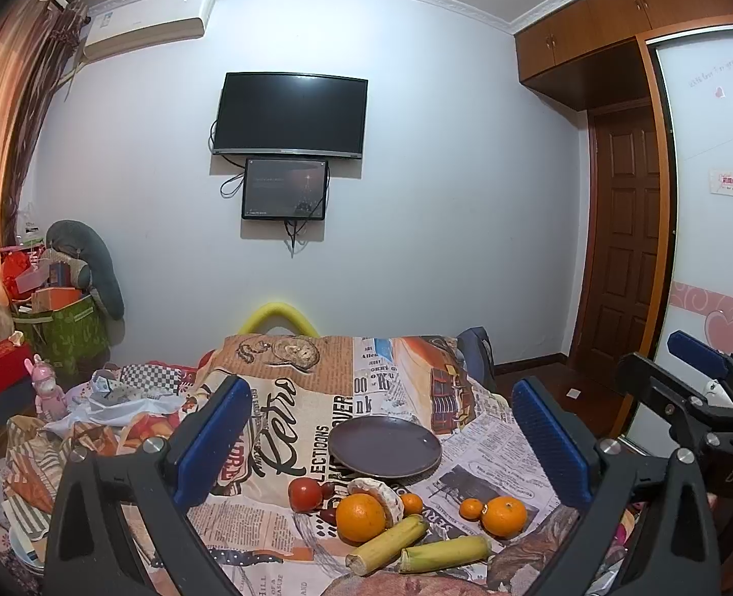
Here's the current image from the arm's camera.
Q1. Which is closer to the camera if you compare the spot at (378, 184) and the spot at (443, 327)?
A1. The spot at (378, 184)

Q2. Compute the depth of the spot at (580, 53) in camera coordinates. Use metres. Roughly is fine.
A2. About 1.0 meters

Q3. From this vantage point, how far off is the spot at (407, 184) (metres)? Roughly is fine.
A3. About 1.5 meters

Q4. Measure the spot at (407, 184) to the spot at (170, 239), straight line. Use metres. Roughly is fine.
A4. About 1.2 meters

Q5. depth of the spot at (386, 61)
Use metres. Roughly is fine.
A5. About 1.4 meters

Q6. Camera distance of the spot at (170, 239) (metres)? Roughly is fine.
A6. About 1.3 meters

